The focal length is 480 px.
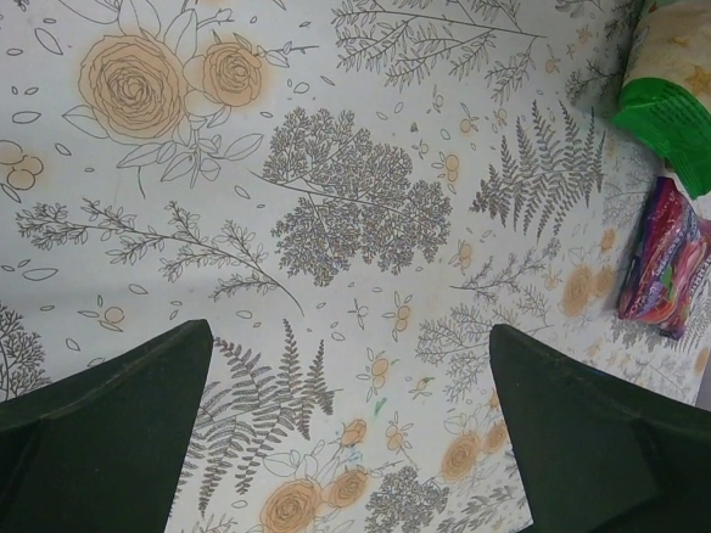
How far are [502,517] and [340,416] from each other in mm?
239

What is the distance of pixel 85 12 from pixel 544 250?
322 millimetres

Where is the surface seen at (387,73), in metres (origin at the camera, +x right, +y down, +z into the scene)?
(0.017, -0.101, 0.252)

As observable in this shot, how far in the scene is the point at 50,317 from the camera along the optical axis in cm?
18.6

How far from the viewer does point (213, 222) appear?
21.6cm

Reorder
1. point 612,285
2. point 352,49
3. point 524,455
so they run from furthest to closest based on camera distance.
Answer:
point 612,285 > point 352,49 > point 524,455

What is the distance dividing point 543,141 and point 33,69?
11.79 inches

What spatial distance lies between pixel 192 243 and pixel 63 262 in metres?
0.051

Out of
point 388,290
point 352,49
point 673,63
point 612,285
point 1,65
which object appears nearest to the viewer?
point 1,65

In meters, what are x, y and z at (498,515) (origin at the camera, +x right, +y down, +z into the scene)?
(0.127, 0.221, 0.417)

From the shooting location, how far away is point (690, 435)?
0.210 ft

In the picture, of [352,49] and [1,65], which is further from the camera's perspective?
[352,49]

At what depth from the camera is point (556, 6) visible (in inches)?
12.39

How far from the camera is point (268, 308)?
0.241 meters

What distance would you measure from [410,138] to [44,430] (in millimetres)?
235

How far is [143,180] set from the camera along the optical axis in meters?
0.195

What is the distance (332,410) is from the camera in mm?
280

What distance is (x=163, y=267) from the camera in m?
0.207

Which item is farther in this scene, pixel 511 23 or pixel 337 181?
pixel 511 23

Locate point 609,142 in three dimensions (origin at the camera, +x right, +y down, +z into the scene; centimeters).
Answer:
(20.6, -10.0, 38.6)

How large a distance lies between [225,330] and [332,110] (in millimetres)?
120

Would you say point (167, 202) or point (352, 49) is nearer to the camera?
point (167, 202)

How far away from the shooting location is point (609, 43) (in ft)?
1.169
